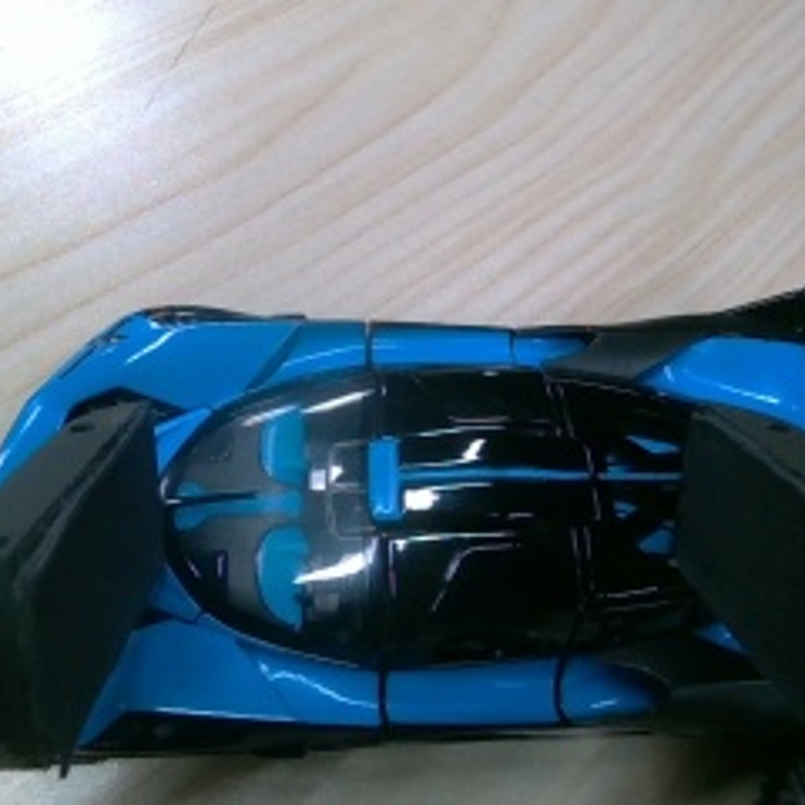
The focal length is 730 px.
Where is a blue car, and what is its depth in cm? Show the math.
Location: (420, 585)
Endpoints: (414, 324), (427, 733)
Span in the image = √((427 - 414)² + (733 - 324)²) = 409 px
Actual span ≈ 6.0 cm
Depth = focal length × actual span / span in the image = 730 × 6.0 / 409 = 10.7 cm
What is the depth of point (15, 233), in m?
0.153
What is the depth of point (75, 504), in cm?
7.1
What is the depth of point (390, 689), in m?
0.098
